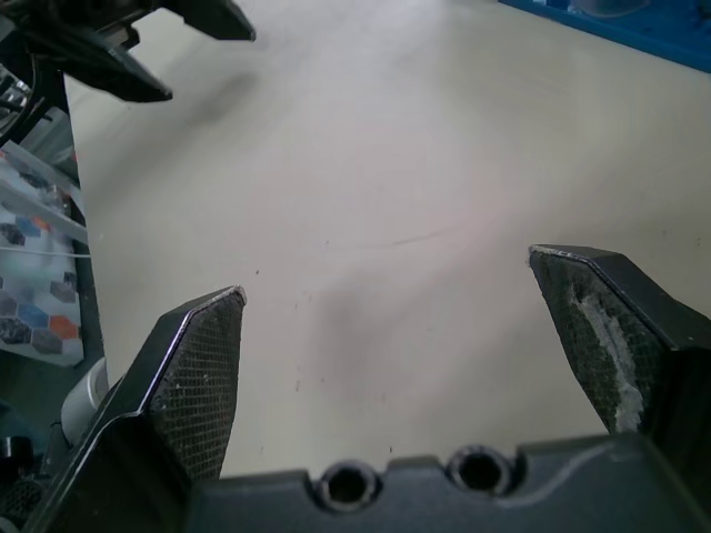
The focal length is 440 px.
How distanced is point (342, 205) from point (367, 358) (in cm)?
6.3

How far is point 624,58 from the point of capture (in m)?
0.15

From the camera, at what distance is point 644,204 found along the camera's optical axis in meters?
0.12

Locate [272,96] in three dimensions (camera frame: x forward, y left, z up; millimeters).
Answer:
(224, 40, 88)

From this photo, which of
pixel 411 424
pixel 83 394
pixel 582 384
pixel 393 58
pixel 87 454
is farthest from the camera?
pixel 83 394

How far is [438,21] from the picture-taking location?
0.20 m

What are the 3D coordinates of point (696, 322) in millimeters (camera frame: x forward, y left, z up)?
(61, -48, -8)

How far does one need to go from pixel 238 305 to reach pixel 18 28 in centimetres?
19.7

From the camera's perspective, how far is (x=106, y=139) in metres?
0.28

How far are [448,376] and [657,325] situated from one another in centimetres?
6.4

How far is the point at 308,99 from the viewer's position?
21.1cm

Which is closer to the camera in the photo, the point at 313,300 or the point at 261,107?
the point at 313,300

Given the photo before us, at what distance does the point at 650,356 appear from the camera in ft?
0.20

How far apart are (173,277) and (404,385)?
0.388ft

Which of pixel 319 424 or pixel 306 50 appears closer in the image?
pixel 319 424

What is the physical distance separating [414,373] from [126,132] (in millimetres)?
243

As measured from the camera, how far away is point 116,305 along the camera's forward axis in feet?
0.66

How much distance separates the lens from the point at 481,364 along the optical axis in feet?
0.38

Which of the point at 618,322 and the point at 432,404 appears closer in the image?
the point at 618,322

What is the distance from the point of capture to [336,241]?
0.16m

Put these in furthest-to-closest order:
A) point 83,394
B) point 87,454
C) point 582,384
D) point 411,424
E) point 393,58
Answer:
1. point 83,394
2. point 393,58
3. point 411,424
4. point 582,384
5. point 87,454

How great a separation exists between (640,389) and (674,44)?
134 mm

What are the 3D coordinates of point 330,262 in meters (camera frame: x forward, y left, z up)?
(0.157, 0.007, 0.002)
